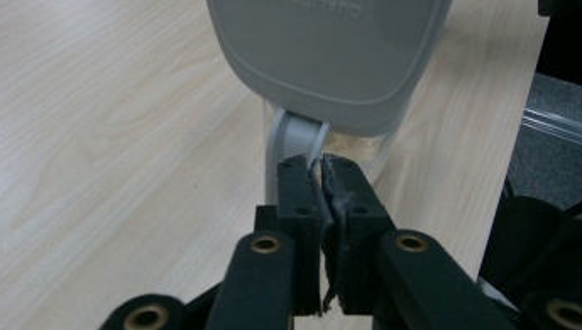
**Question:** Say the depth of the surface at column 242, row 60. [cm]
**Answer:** 13.2 cm.

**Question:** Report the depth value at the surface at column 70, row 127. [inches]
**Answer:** 10.1 in.

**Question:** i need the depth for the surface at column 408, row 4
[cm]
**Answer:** 9.5 cm.

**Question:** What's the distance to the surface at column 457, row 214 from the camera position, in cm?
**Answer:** 22.6 cm.

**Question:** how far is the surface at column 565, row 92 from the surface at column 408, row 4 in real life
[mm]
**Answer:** 1368 mm.

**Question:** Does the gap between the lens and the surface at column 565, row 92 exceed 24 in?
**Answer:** Yep.

